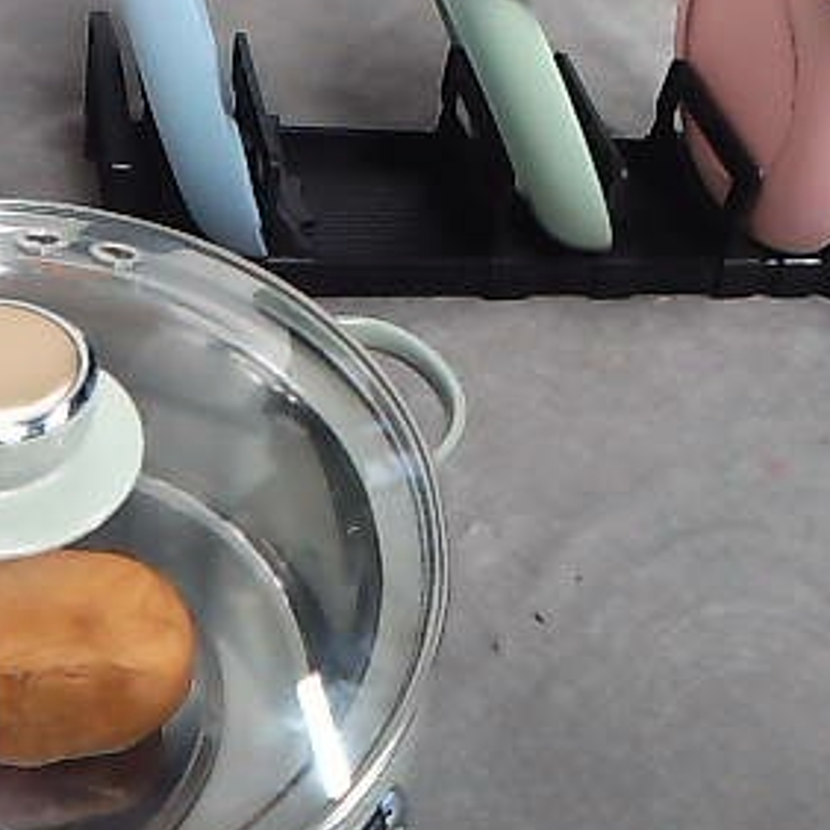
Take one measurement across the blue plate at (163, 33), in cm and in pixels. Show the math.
Real size ~ 3.2 cm
Edges: (129, 42), (209, 21)
Size in pixels = sqrt((209 - 129)**2 + (42 - 21)**2) = 83 px
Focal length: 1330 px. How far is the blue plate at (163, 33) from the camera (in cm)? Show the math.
Depth = focal length * real size / size in pixels = 1330 * 3.2 / 83 = 51.3 cm
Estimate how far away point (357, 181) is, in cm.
71.6
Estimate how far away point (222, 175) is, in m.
0.551
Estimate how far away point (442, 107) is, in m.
0.729
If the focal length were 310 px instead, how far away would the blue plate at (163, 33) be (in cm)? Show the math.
Depth = focal length * real size / size in pixels = 310 * 3.2 / 83 = 12.0 cm
